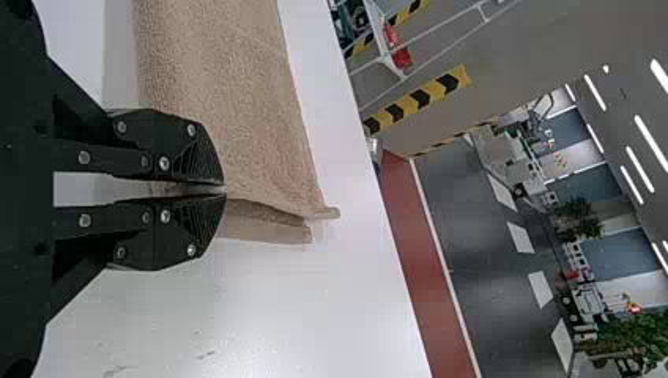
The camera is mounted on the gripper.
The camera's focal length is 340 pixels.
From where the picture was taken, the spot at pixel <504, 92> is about 2.28 meters away.
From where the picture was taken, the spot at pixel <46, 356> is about 0.14 meters away.
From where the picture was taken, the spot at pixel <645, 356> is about 6.09 meters away.
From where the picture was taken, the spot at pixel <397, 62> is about 2.08 meters away.
